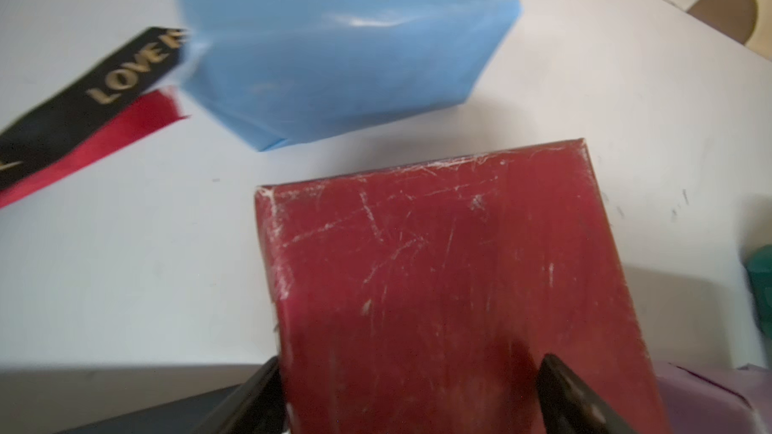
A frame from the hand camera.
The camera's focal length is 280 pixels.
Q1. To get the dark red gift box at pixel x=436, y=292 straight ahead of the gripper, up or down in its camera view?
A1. Up.

